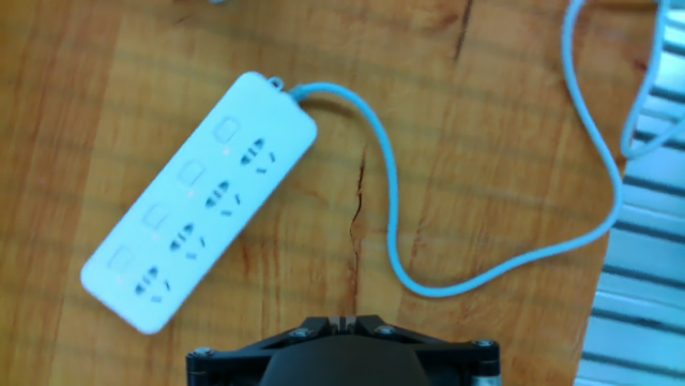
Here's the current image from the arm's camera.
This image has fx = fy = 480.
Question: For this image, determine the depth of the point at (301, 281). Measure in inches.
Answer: around 16.2 in

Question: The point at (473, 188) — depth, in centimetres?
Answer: around 41.5 cm

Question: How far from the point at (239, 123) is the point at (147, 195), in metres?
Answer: around 0.089 m

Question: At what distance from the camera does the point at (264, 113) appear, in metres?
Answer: around 0.372 m

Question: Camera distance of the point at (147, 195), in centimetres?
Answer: around 37.1 cm

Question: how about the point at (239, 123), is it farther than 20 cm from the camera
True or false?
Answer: true

